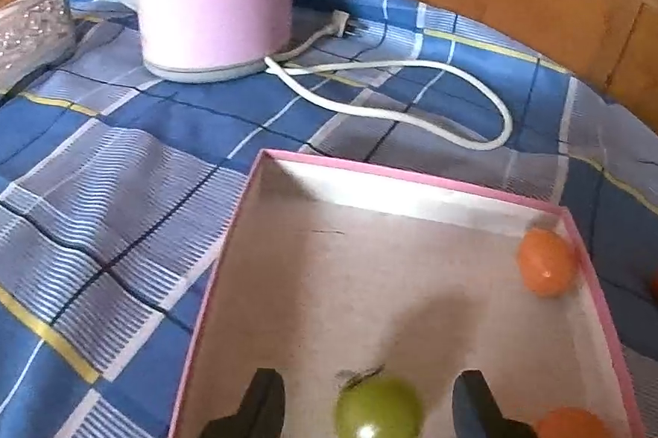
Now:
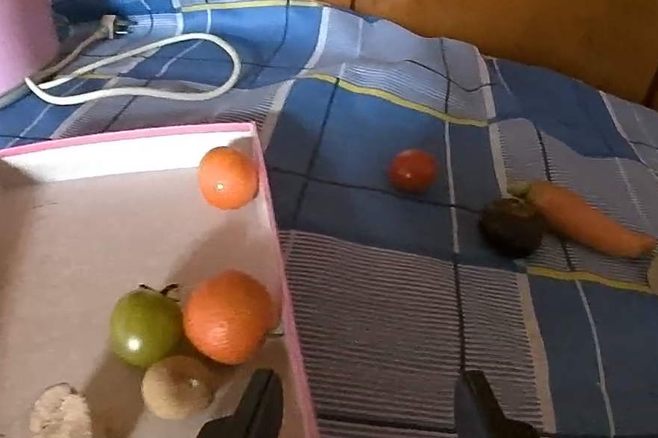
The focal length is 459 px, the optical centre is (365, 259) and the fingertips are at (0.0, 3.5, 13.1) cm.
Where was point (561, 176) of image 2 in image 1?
out of view
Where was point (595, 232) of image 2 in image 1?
out of view
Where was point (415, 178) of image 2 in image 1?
out of view
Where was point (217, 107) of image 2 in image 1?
[501, 167]
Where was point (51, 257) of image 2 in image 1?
[348, 304]
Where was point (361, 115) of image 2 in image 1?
[621, 212]
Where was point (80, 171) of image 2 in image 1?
[369, 202]
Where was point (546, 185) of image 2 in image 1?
out of view
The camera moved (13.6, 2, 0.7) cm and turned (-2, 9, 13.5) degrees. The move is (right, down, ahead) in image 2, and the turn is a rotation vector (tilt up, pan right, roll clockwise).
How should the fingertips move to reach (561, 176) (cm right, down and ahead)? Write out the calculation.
In image 1: out of view, so can't triangulate
Depth by eye: about 31.5 cm
Right of the camera: about 14.5 cm
Down from the camera: about -6.2 cm
From the fingertips = (right, down, depth) - fingertips = (14.5, -6.2, 31.5) - (0.0, 3.5, 13.1) = (14.5, -9.7, 18.4) cm
If I closed now, would that point be between the fingertips? no
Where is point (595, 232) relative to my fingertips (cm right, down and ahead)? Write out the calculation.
In image 1: out of view, so can't triangulate
Depth by eye: about 27.2 cm
Right of the camera: about 14.9 cm
Down from the camera: about -1.8 cm
From the fingertips = (right, down, depth) - fingertips = (14.9, -1.8, 27.2) - (0.0, 3.5, 13.1) = (14.9, -5.3, 14.1) cm
If I closed now, would that point be between the fingertips? no
